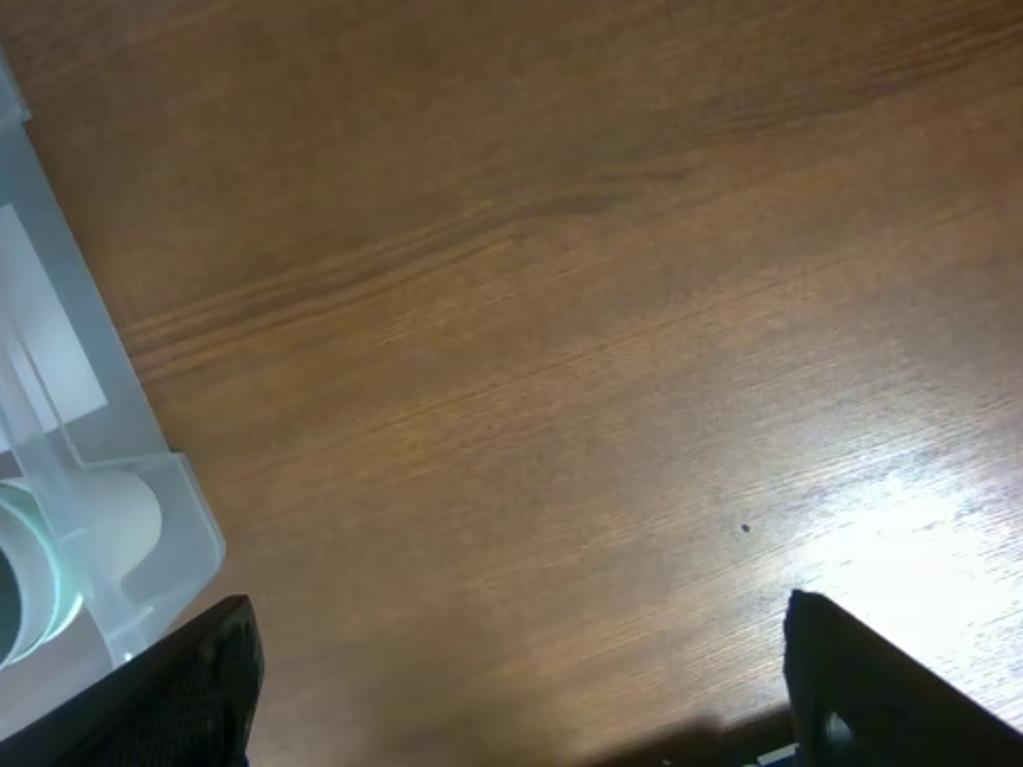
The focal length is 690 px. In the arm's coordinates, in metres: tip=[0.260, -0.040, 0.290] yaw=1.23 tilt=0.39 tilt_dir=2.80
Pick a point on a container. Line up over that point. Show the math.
Container: pixel (56, 386)
Going straight down, the gripper lands at: (509, 420)
Gap right in the picture: about -0.257 m
Gap up in the picture: about 0.018 m
Picture right, in the arm's axes = (cos(yaw), sin(yaw)) = (cos(1.23), sin(1.23)) = (0.334, 0.942)
Picture up, in the arm's axes = (-sin(yaw), cos(yaw)) = (-0.942, 0.334)
Move = gap right * picture right + gap up * picture up = -0.257 * (0.334, 0.942) + 0.018 * (-0.942, 0.334) = (-0.103, -0.236) m
New position = tip + move = (0.260, -0.040) + (-0.103, -0.236) = (0.157, -0.276) m
Length of the move = sqrt((-0.103)^2 + (-0.236)^2) = 0.257 m
Lined up to begin with (within 0.02 m)? 0.257 >= 0.02, so no
